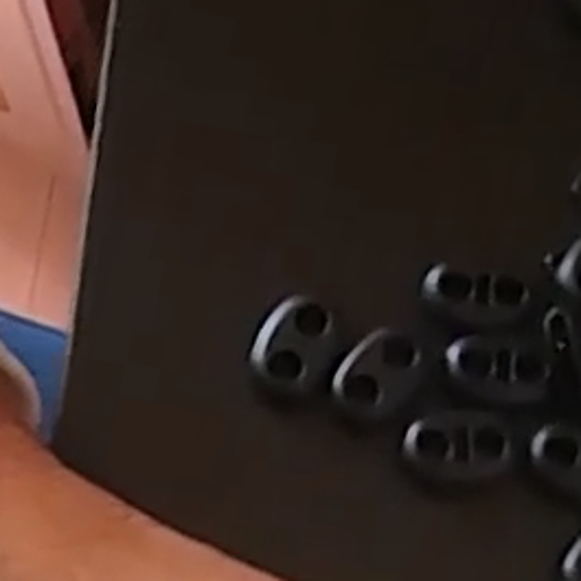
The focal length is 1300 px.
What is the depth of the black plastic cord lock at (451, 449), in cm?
24.1
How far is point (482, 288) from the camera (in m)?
0.249
